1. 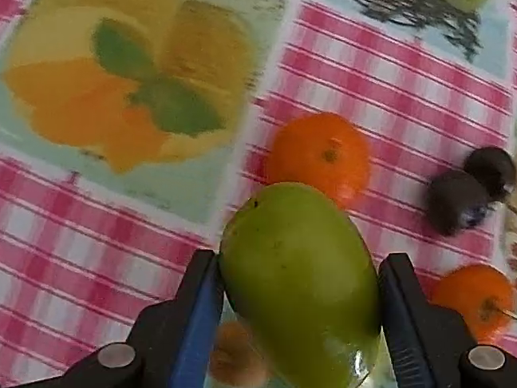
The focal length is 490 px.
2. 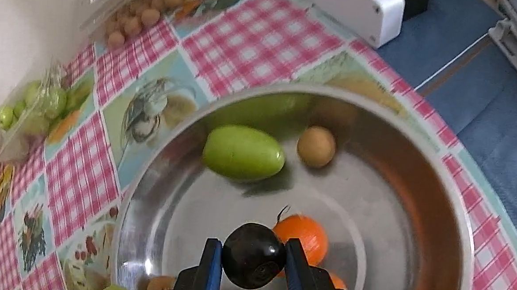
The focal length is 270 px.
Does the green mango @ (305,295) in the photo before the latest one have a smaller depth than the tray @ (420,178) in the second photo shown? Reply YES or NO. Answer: YES
